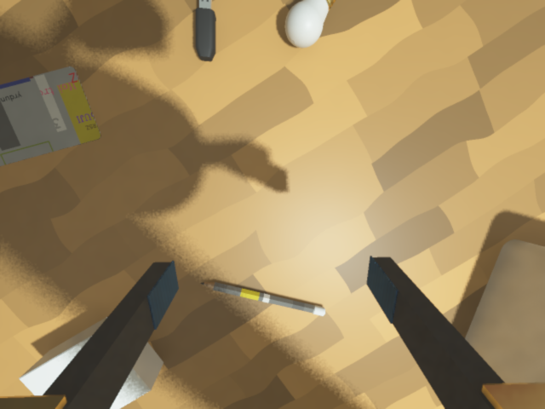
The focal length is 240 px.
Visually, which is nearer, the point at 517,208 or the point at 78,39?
the point at 78,39

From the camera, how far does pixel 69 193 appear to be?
0.630 ft

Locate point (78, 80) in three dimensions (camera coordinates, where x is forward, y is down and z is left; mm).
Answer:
(179, -93, 145)

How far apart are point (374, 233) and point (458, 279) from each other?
101mm

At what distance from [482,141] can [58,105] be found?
35.0cm

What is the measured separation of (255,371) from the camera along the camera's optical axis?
0.231 metres

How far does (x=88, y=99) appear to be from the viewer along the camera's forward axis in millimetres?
183

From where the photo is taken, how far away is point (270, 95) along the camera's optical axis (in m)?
0.192

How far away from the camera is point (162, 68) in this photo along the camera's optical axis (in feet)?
0.601

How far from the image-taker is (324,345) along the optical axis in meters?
0.233

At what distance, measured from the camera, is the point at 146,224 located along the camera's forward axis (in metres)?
0.201

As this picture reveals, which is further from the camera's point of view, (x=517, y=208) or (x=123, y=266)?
(x=517, y=208)

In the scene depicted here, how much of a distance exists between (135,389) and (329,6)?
1.074 ft

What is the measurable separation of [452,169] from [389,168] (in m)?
0.059

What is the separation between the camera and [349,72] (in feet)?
0.638

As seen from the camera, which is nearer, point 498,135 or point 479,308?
point 498,135

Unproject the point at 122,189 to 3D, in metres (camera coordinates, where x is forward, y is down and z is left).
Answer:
(0.195, -0.012, 0.122)
